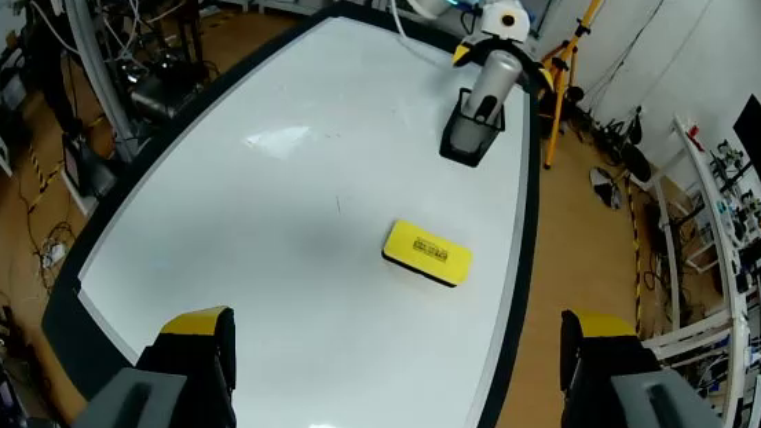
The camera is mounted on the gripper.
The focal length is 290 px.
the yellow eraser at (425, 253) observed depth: 35.0 centimeters
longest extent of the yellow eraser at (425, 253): 10.9 centimeters
